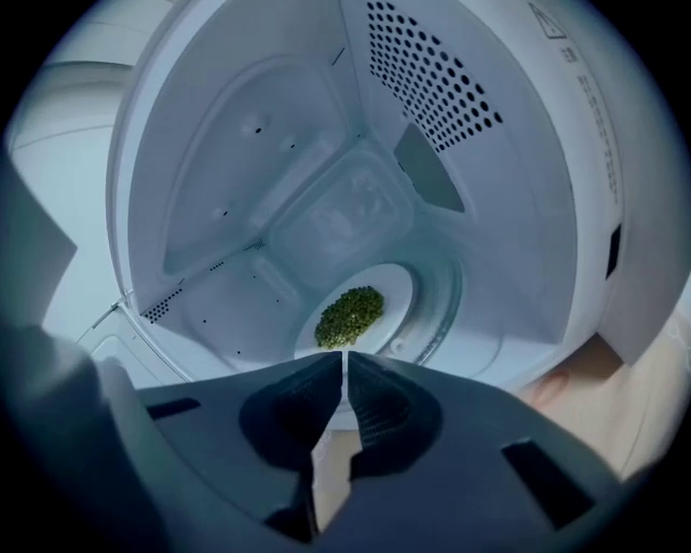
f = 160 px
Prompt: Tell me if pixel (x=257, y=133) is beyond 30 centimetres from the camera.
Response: no

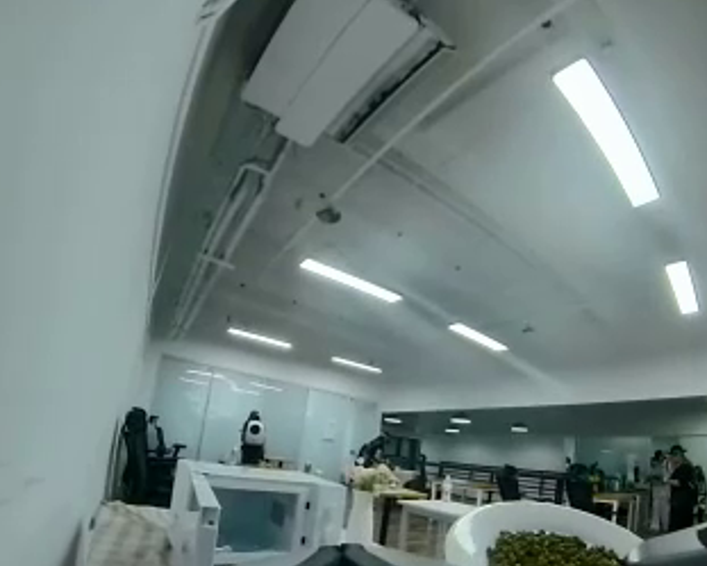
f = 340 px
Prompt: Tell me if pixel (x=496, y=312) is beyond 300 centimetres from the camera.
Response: yes

